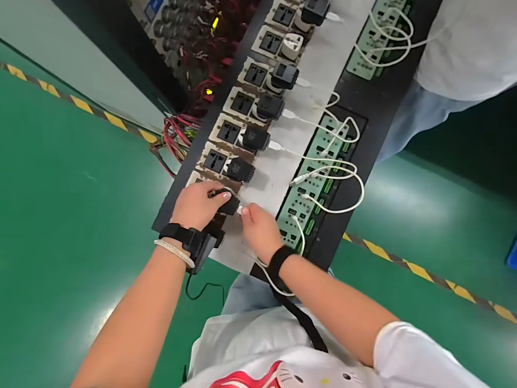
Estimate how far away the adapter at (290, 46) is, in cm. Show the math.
Opposite edges: (296, 33), (287, 58)
True size ≈ 5.7 cm
Size in the image = √((296 - 287)² + (58 - 33)²) = 27 px
Focal length ≈ 240 px
Depth = focal length × true size / size in the image = 240 × 5.7 / 27 = 50.7 cm
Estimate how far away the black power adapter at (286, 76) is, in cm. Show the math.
Opposite edges: (288, 64), (280, 88)
True size ≈ 5.0 cm
Size in the image = √((288 - 280)² + (88 - 64)²) = 25 px
Depth = focal length × true size / size in the image = 240 × 5.0 / 25 = 48.0 cm
